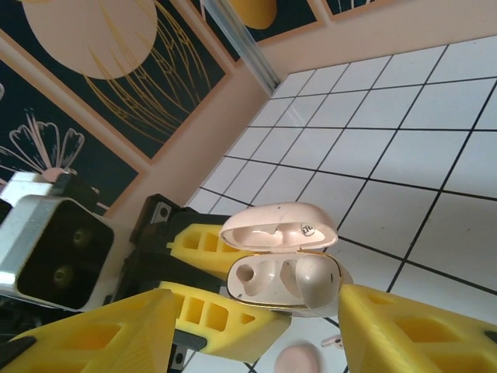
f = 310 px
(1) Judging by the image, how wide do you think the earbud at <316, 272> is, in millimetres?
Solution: 15 mm
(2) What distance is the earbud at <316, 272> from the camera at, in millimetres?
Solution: 110 mm
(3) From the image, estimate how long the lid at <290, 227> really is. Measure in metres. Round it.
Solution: 0.05 m
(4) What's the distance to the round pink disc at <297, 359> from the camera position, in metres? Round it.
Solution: 0.34 m
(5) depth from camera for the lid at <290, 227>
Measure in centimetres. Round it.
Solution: 12 cm
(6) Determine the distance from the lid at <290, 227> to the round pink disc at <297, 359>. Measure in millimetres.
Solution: 285 mm
